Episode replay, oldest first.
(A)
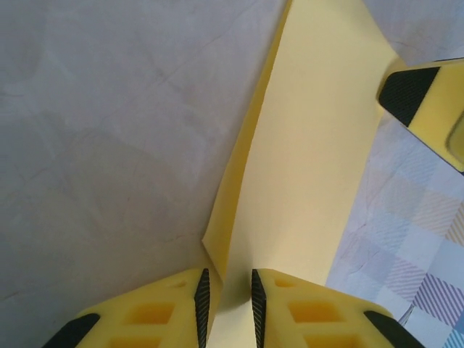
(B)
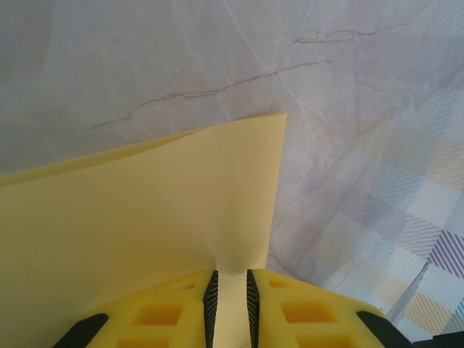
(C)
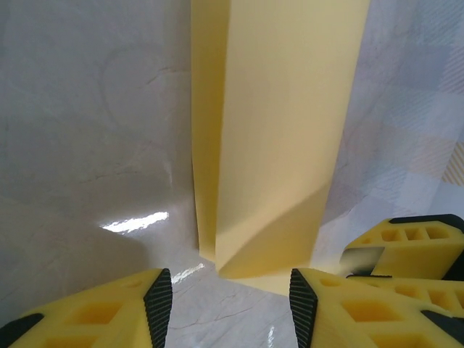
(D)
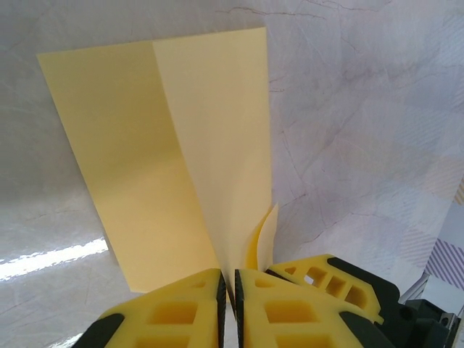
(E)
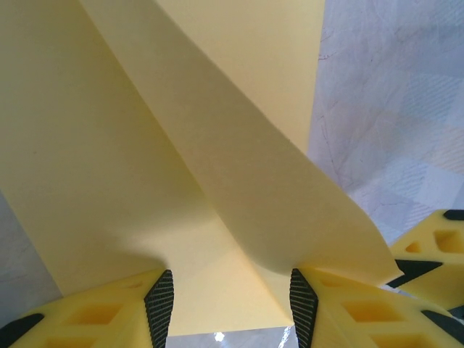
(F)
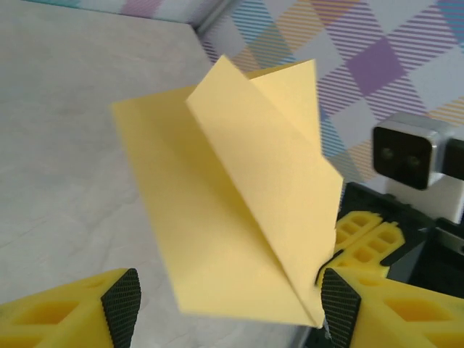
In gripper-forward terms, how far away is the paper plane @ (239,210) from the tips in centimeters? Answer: 4.6 cm
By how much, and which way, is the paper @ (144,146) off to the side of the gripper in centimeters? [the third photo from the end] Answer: Left: 3.3 cm
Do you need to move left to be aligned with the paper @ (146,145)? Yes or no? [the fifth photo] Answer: Yes
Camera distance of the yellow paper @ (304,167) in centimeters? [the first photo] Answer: 11.4 cm
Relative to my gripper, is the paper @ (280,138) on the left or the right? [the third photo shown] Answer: Right
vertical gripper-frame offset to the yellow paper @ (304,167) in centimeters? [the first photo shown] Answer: Up: 2.5 cm
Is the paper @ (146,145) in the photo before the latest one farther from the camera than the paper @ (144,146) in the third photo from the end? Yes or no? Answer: No
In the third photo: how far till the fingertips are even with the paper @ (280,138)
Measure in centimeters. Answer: 4.2 cm
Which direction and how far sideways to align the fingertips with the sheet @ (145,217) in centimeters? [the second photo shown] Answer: Left: 2.0 cm
